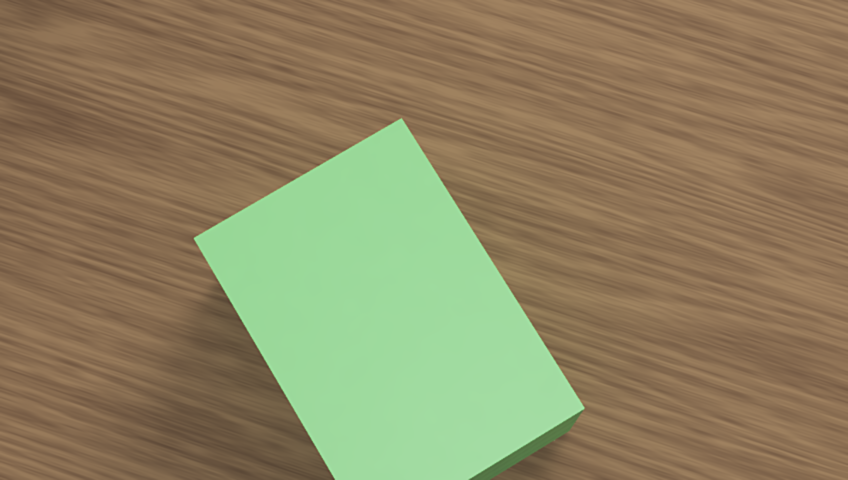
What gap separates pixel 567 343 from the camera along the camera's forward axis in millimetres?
369

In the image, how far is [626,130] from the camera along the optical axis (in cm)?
38.1

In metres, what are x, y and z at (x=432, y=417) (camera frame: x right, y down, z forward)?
(0.002, 0.037, 0.326)

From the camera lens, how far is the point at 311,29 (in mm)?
388

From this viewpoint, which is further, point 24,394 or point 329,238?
point 24,394

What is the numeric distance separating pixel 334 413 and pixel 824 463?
4.60 inches

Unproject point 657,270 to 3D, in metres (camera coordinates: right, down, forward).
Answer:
(0.055, 0.007, 0.373)

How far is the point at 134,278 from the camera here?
373mm

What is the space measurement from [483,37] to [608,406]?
0.095 metres

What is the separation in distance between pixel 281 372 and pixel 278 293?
0.66 inches

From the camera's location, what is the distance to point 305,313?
33.1cm

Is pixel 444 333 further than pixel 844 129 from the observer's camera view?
No

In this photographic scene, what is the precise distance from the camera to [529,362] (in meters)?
0.329

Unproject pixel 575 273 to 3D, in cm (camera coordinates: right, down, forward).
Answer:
(3.6, 0.8, 37.3)

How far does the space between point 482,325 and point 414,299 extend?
0.60 inches

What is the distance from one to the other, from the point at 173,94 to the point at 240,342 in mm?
64

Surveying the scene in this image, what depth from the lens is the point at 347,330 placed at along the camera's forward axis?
33.0 centimetres

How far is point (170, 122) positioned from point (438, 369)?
0.101 meters

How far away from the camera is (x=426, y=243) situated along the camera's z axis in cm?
33.5

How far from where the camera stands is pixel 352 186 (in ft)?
1.108

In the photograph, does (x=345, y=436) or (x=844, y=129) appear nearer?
(x=345, y=436)
